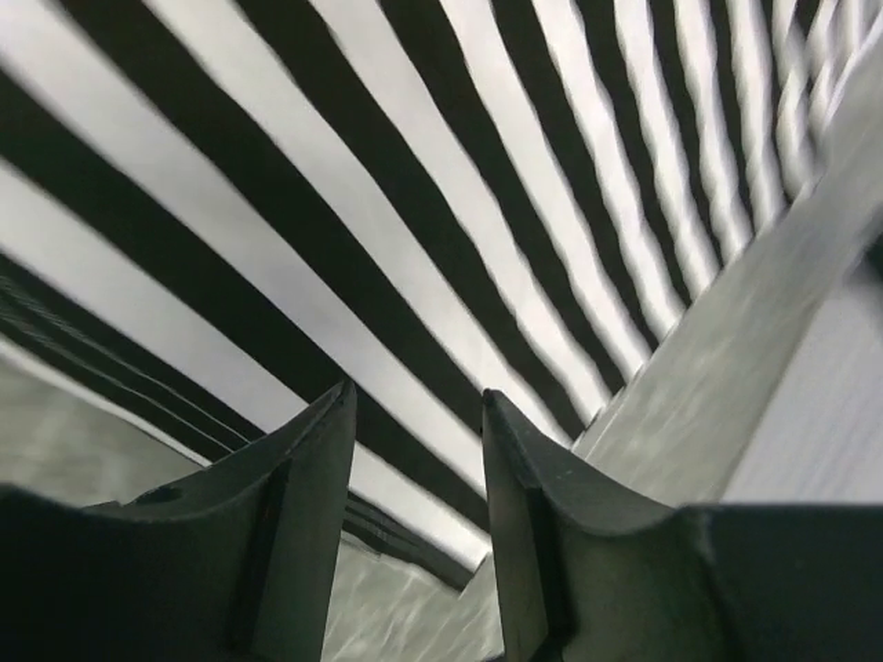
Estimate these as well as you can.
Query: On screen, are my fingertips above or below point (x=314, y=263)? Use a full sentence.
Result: The fingertips appear below point (x=314, y=263) in the photo.
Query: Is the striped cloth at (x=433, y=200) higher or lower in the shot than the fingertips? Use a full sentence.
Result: In the shot, the striped cloth at (x=433, y=200) appears higher than the fingertips.
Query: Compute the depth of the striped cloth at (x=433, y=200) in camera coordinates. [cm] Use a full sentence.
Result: Measured from the camera, the striped cloth is 21.7 centimetres away.
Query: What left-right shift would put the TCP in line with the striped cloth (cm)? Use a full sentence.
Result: The left/right displacement of the striped cloth relative to the tool tip is 0.2 centimetres right.
